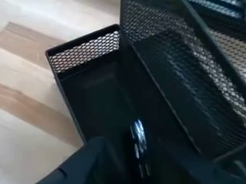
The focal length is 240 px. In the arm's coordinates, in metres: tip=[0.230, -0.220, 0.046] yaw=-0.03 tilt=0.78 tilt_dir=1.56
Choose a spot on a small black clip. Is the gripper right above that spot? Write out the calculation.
Small black clip: at (138, 150)
Spot straight below the gripper: (126, 169)
Gap right in the picture ≈ 0.008 m
Gap up in the picture ≈ 0.012 m
Picture right, in the arm's axes = (cos(yaw), sin(yaw)) = (cos(-0.03), sin(-0.03)) = (1.000, -0.030)
Picture up, in the arm's axes = (-sin(yaw), cos(yaw)) = (0.030, 1.000)
Move = gap right × picture right + gap up × picture up = 0.008 × (1.000, -0.030) + 0.012 × (0.030, 1.000) = (0.008, 0.012) m
Goal = tip + move = (0.230, -0.220) + (0.008, 0.012) = (0.238, -0.208) m
Distance to move = √(0.008² + 0.012²) = 0.014 m
Lined up (within 0.02 m)? 0.014 < 0.02, so yes
